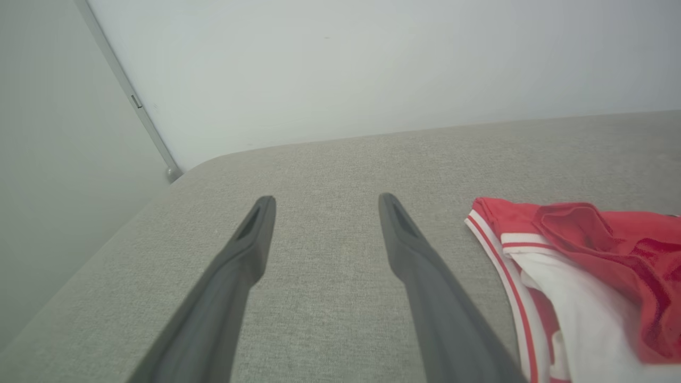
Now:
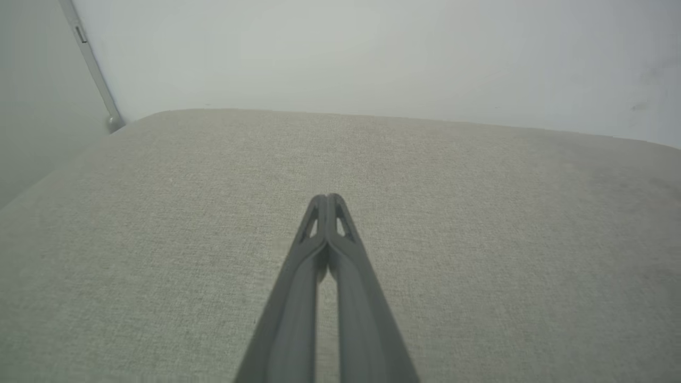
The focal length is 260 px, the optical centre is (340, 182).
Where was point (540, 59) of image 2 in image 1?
[595, 34]
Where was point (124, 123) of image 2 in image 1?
[182, 173]
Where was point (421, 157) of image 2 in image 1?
[472, 172]
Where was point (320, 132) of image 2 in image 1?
[356, 159]
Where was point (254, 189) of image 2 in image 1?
[294, 232]
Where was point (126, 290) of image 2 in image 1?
hidden
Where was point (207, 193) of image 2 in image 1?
hidden
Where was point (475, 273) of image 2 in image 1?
hidden
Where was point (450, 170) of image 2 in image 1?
[509, 184]
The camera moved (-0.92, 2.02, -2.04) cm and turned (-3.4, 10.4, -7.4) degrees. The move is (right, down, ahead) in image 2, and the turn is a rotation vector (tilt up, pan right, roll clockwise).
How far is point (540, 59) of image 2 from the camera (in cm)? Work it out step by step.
In image 1: (595, 34)
Lens distortion: too large to triangulate
Depth by eye ≈ 57.8 cm
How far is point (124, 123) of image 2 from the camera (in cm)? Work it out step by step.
In image 1: (182, 173)
Lens distortion: too large to triangulate
Depth by eye ≈ 76.3 cm
